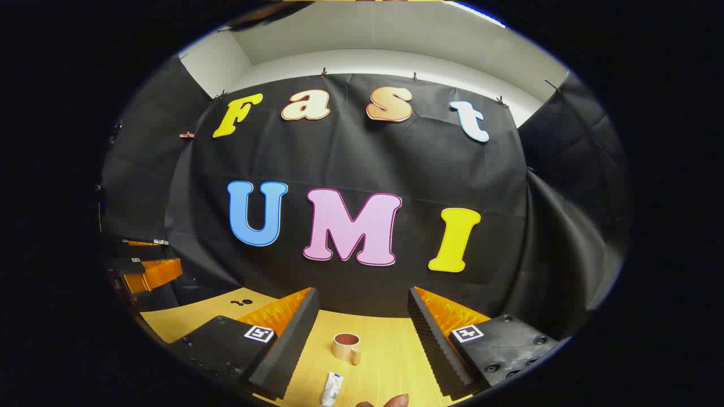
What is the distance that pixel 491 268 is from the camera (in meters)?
0.64

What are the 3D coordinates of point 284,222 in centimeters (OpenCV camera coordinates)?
(-32.4, 6.7, 70.3)

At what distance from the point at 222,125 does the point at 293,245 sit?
33.58 inches

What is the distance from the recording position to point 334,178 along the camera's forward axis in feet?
2.29

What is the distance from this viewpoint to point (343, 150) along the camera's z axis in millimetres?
696

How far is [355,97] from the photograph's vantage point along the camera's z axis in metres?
0.70

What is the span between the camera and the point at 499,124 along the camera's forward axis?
0.65 m

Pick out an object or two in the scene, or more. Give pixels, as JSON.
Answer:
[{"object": "table", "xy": [390, 356]}, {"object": "toothpaste", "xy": [331, 389]}, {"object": "cup", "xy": [347, 347]}]

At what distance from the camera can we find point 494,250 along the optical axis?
2.115 ft

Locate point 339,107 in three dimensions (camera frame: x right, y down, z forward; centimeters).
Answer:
(-10.3, -51.2, 69.8)

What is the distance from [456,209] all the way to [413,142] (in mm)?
358

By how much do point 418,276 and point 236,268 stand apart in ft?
2.89

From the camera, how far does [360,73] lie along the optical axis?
2.337 ft

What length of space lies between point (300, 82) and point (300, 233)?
872 mm

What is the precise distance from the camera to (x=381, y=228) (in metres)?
0.69
